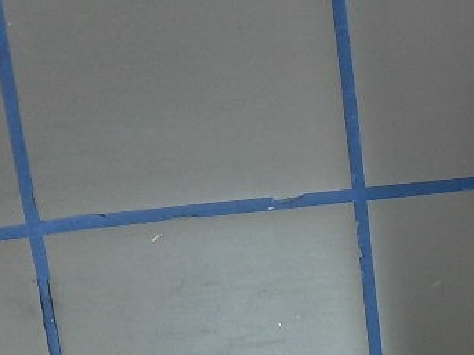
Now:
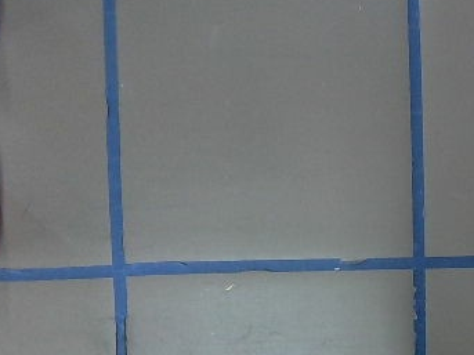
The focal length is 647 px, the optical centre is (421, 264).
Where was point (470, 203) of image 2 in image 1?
[409, 124]
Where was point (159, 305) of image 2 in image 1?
[82, 263]
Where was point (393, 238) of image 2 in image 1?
[328, 169]
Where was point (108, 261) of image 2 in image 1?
[21, 220]
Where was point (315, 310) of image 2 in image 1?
[251, 255]
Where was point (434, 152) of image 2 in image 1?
[365, 70]
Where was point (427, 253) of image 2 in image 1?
[367, 183]
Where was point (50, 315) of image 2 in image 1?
out of view
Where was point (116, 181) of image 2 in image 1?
[18, 131]
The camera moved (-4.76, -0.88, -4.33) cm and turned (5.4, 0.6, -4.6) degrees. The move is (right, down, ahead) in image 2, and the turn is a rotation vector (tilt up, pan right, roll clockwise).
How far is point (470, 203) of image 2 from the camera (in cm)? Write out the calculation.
Same point in image 1: (409, 124)
Lens distortion: small
With the camera's turn undone = (409, 124) rotated by (-5.4, -0.6, 4.6) degrees = (411, 186)
Shift in x = 411 − 470 = -59 px
Pixels from centre = 411 − 421 = -10 px
Depth = (focal length × move right − pixels from centre × move ahead) / shift = (647 × (-4.76) − (-10) × (-4.33)) / (-59) = (-3079.72 − 43.3) / (-59) = -3123.02 / (-59) = 52.9 cm
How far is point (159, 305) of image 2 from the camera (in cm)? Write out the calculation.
Same point in image 1: (82, 263)
Lens distortion: small
With the camera's turn undone = (82, 263) rotated by (-5.4, -0.6, 4.6) degrees = (71, 296)
Shift in x = 71 − 159 = -88 px
Pixels from centre = 71 − 421 = -350 px
Depth = (focal length × move right − pixels from centre × move ahead) / shift = (647 × (-4.76) − (-350) × (-4.33)) / (-88) = (-3079.72 − 1515.5) / (-88) = -4595.22 / (-88) = 52.2 cm
